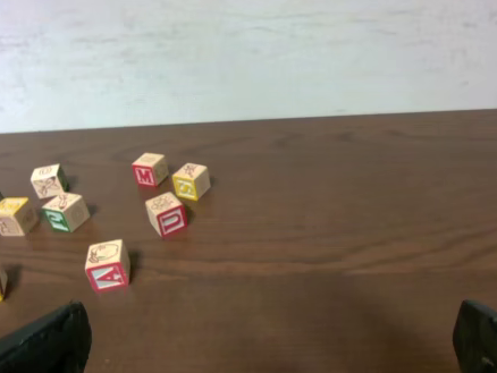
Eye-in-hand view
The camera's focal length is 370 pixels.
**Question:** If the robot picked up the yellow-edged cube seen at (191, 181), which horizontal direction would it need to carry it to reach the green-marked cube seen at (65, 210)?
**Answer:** left

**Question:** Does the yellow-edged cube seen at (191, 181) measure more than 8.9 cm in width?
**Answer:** no

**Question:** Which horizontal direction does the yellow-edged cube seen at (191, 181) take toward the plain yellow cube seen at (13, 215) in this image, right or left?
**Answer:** left

